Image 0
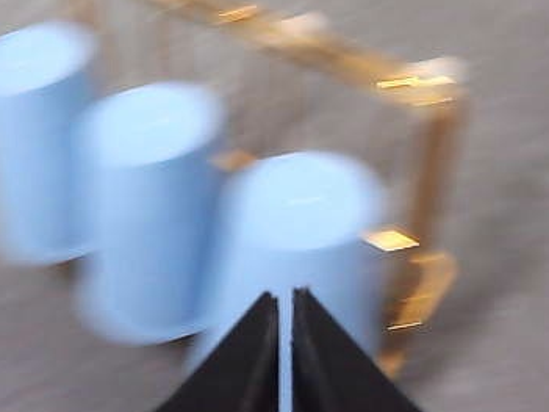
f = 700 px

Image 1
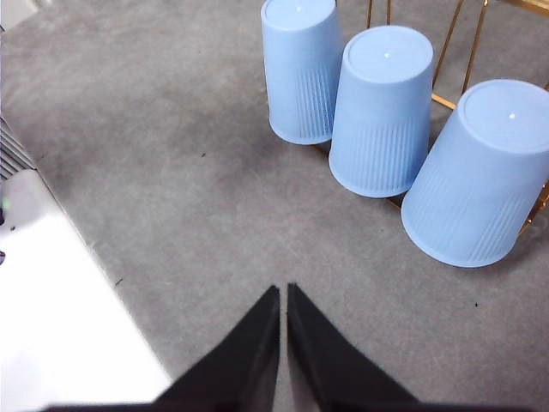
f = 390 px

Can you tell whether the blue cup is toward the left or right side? right
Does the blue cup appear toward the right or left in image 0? left
